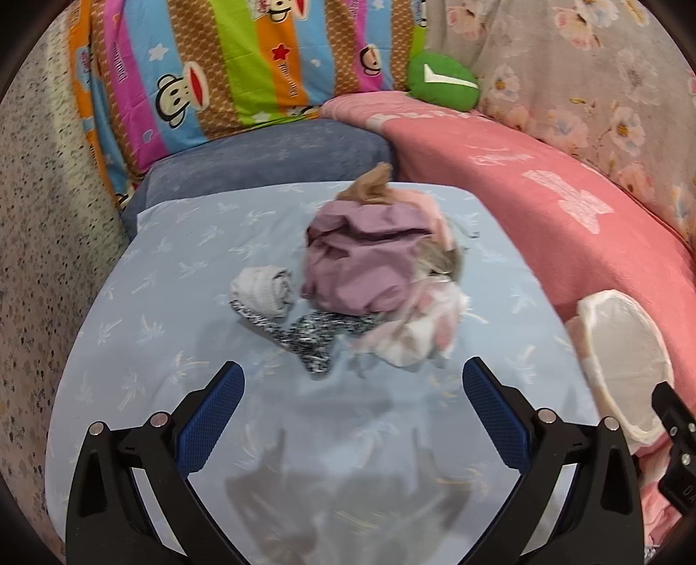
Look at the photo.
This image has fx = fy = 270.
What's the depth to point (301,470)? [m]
0.166 metres.

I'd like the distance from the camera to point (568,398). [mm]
193 millimetres.

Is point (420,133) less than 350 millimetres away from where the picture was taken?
Nope.

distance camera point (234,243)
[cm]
35.1 centimetres.

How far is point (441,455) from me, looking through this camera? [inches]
6.8 inches.

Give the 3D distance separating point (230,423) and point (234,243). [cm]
24.9 centimetres.

